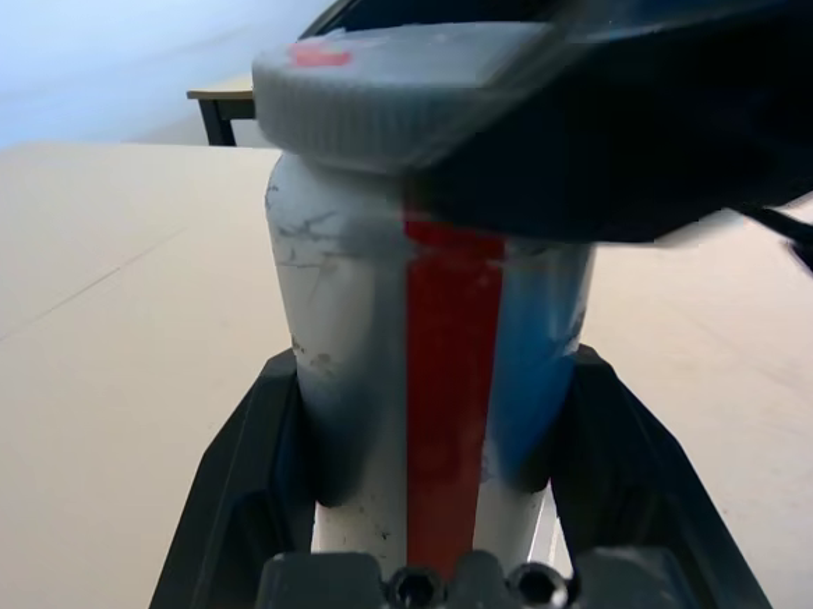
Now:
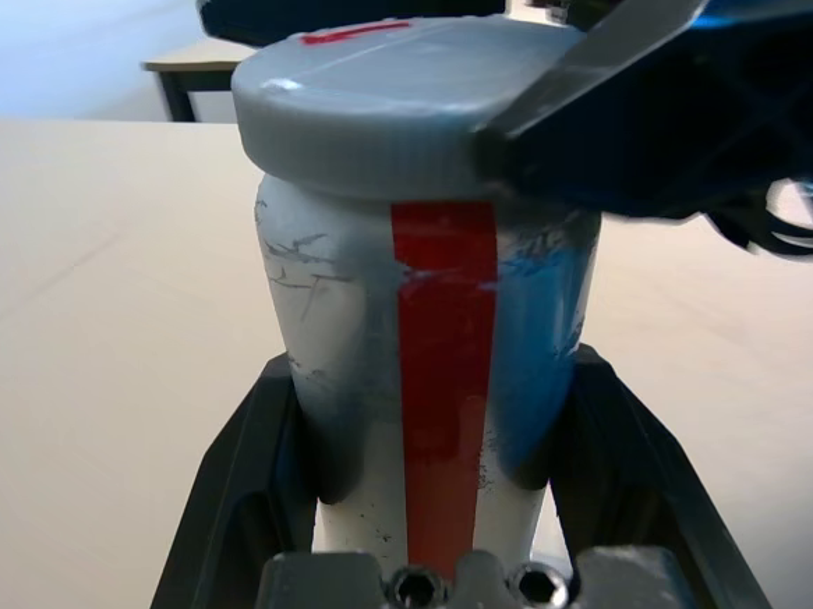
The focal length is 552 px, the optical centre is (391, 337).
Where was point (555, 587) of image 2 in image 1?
on the gripper
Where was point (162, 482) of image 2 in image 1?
[168, 509]
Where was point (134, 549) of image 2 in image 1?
[132, 580]
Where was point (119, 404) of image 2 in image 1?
[132, 424]
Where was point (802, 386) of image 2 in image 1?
out of view
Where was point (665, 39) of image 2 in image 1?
moved
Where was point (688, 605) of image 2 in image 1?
on the gripper
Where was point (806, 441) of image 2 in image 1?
out of view
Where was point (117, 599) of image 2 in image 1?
out of view
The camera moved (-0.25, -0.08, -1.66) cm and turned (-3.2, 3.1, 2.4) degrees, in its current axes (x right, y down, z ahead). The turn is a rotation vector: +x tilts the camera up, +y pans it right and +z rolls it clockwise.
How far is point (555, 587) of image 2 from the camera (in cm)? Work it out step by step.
Match in image 1: it moves with the camera, so can't triangulate
Depth by eye ~ 5.9 cm
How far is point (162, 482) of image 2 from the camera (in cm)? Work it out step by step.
Match in image 1: (168, 509)
Lens distortion: small
Corrected for the turn = (168, 509) rotated by (3.2, -3.1, -2.4) degrees = (143, 489)
Disparity in x = 143 - 162 = -19 px
Pixels from centre = 143 - 391 = -248 px
Depth = (focal length * move right - pixels from centre * move ahead) / disparity = (552 * (-0.25) - (-248) * (-1.66)) / (-19) = (-138 - 411.68) / (-19) = -549.68 / (-19) = 28.9 cm
